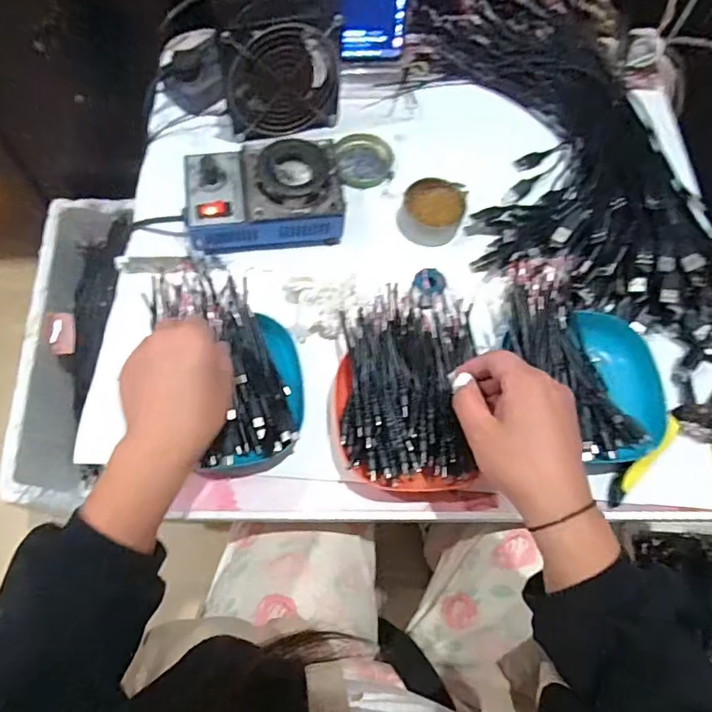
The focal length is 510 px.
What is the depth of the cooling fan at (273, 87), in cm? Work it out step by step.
Edge pixels: (280, 21), (280, 137)
Physical size: about 11.7 cm
Size in pixels = 137 - 21 = 116 px
Distance = focal length * physical size / size in pixels = 510 * 11.7 / 116 = 51.4 cm
